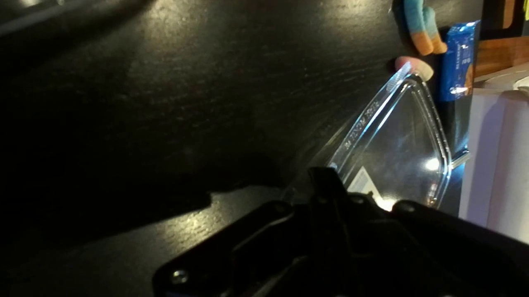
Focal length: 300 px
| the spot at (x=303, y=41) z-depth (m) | 0.166 |
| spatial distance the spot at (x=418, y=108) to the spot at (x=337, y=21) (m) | 0.130 |
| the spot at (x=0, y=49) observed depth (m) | 0.091 |
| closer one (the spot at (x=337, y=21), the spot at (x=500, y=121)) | spot at (x=337, y=21) |
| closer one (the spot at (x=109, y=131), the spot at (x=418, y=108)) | spot at (x=109, y=131) |
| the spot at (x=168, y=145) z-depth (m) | 0.128 |
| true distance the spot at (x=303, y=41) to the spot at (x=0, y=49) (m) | 0.128 |
